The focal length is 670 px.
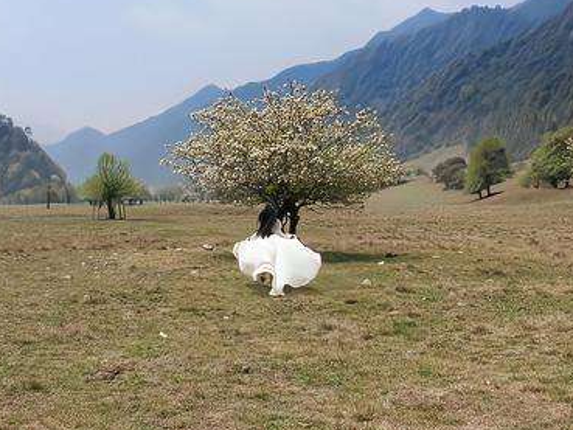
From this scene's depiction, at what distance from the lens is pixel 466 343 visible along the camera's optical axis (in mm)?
15298

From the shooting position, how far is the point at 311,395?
38.8 ft

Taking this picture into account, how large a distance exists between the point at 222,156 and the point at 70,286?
11046 millimetres

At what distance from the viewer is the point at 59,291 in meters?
22.6

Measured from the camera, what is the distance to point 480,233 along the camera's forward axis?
160ft

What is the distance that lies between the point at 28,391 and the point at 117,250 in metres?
25.9

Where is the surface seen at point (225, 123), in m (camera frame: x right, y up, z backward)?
(-3.02, 4.57, -34.00)

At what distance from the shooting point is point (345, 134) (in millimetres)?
33637

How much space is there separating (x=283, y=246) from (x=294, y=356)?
9.12 metres

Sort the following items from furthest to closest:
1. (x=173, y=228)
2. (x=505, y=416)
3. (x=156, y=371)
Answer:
(x=173, y=228)
(x=156, y=371)
(x=505, y=416)

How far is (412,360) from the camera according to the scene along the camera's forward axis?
13934 millimetres

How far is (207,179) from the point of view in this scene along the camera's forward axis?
3322cm

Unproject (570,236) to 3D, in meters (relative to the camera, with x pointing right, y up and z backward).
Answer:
(18.32, -1.41, -43.14)

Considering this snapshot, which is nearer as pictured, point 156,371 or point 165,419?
point 165,419

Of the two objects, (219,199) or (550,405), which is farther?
(219,199)

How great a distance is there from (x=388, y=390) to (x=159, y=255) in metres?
23.4

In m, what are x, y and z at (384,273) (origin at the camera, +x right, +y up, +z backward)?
(3.81, -2.30, -26.08)

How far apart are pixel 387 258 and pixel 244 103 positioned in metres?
11.1

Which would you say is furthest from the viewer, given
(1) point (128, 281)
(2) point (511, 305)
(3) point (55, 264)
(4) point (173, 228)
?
(4) point (173, 228)

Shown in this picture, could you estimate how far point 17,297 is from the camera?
21.5 meters

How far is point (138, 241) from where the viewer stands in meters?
44.7

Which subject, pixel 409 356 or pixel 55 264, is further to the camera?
pixel 55 264

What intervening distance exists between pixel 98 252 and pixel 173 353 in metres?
23.6
